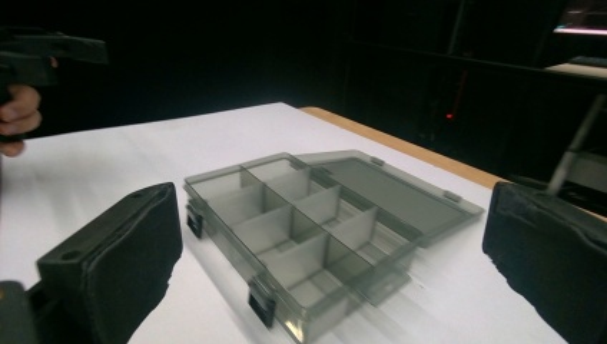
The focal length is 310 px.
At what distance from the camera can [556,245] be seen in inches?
2.63

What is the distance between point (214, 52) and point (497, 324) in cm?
96.5

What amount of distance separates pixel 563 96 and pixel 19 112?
189.9 cm

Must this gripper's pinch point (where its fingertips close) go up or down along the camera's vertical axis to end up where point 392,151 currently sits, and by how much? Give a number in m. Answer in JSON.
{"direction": "up", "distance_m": 0.041}

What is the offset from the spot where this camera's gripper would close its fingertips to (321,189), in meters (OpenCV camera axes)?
(0.012, 0.014, 0.240)

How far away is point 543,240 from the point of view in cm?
7.0

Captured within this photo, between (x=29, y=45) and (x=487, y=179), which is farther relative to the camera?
(x=487, y=179)

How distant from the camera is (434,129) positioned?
5.908 ft

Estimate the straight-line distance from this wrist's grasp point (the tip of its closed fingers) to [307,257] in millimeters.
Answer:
145

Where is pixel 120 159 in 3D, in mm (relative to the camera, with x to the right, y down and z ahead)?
(-253, -17, 431)

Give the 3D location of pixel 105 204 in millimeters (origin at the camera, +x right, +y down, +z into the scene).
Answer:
(-215, 35, 337)

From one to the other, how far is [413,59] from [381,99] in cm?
35.9

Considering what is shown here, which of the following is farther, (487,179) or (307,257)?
(487,179)

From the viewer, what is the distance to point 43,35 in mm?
336

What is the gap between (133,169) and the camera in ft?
1.334

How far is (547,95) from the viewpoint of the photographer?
1478mm

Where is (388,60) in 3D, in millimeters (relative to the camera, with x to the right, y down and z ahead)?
(409, -529, 1484)

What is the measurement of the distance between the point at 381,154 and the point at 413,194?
0.131 metres

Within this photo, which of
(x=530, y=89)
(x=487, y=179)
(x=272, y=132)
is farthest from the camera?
(x=530, y=89)

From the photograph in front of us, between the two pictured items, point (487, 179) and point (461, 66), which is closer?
point (487, 179)

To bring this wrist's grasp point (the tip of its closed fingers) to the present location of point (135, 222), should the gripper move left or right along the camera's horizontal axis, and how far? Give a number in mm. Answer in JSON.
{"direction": "left", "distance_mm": 45}

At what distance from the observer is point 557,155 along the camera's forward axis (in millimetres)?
1506

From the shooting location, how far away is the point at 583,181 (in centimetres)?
135.9

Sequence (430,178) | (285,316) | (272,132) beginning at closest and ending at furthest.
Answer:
(285,316), (430,178), (272,132)

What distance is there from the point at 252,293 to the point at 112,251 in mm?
172

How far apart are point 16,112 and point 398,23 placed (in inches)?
62.39

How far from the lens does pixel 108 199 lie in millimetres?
342
